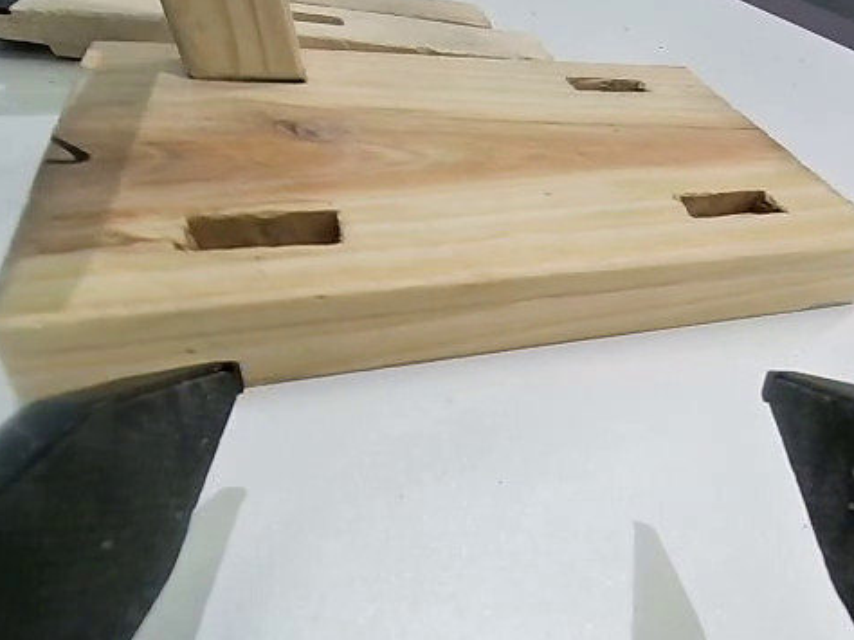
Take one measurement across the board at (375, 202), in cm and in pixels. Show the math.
True span: about 21.7 cm
Edges: (21, 224), (814, 175)
Span in pixels = sqrt((814 - 21)^2 + (224 - 175)^2) = 795 px
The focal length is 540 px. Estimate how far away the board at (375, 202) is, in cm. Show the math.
Depth = focal length * true span / span in pixels = 540 * 21.7 / 795 = 14.7 cm
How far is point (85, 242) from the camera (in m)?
0.113
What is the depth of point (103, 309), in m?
0.103
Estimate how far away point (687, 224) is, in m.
0.152
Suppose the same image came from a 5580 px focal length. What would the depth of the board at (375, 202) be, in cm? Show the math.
Depth = focal length * true span / span in pixels = 5580 * 21.7 / 795 = 152.3 cm
